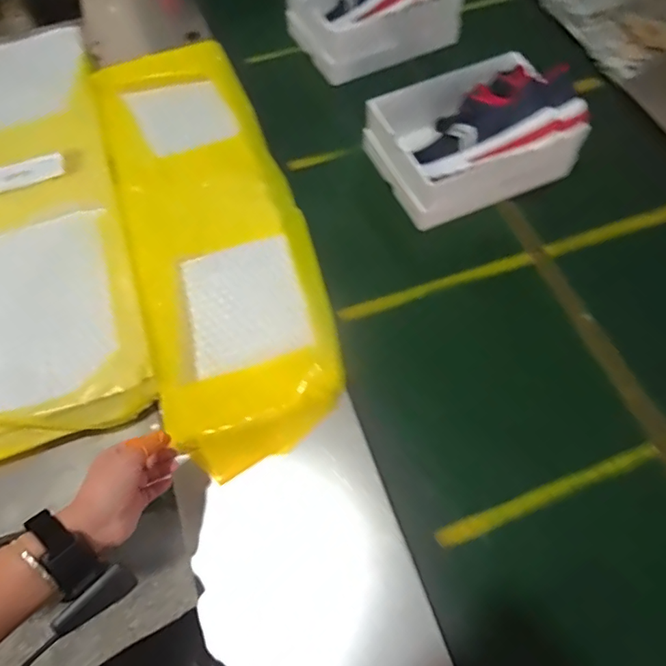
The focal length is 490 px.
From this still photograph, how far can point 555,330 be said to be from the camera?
2.723 feet

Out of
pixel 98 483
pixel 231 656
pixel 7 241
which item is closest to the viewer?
pixel 98 483

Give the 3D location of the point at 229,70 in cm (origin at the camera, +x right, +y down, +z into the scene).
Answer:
(-21.4, -54.1, 102.1)

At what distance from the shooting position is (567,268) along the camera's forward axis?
86.9 cm

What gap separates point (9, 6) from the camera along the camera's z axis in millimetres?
2052

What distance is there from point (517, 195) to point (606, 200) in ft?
0.540

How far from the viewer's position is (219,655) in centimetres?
59.8

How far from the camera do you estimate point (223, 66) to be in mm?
1026

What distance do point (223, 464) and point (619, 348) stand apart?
634mm

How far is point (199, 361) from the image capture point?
0.736m

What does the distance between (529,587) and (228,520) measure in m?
0.421

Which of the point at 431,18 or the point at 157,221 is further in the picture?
the point at 431,18

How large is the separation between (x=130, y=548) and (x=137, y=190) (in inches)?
38.63

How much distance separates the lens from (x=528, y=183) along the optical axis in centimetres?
91.5

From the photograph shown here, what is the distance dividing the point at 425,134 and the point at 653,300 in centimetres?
52.6

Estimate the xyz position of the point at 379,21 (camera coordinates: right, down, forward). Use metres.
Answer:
(0.098, -0.649, 1.031)

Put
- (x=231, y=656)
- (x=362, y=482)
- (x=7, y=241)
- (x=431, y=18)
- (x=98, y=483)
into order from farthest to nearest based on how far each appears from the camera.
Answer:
1. (x=431, y=18)
2. (x=7, y=241)
3. (x=362, y=482)
4. (x=231, y=656)
5. (x=98, y=483)

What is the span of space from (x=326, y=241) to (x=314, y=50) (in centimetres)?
51.6

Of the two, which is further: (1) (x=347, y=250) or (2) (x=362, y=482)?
(1) (x=347, y=250)

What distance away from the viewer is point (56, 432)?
0.694 meters

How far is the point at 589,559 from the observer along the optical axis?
0.652 meters

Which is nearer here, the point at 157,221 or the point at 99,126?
the point at 157,221

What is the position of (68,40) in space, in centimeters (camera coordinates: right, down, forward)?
(-59.2, -65.7, 110.9)
